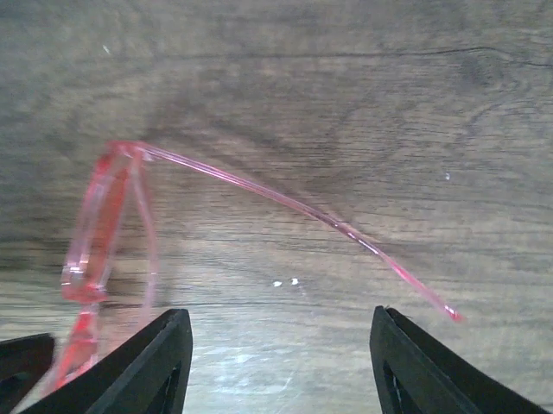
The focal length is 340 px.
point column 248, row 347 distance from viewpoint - 15.7 cm
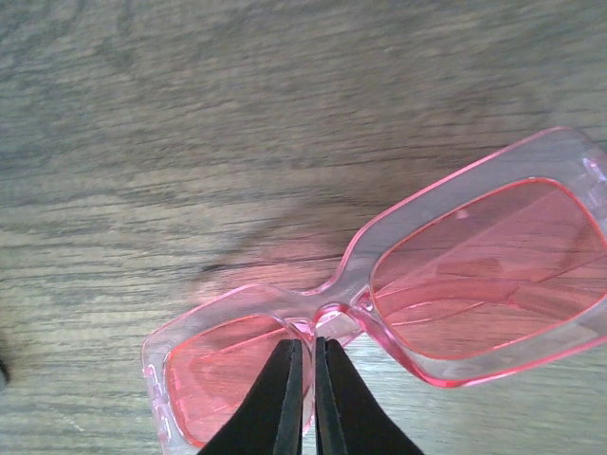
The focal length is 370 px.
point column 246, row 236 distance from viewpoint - 13.0 cm
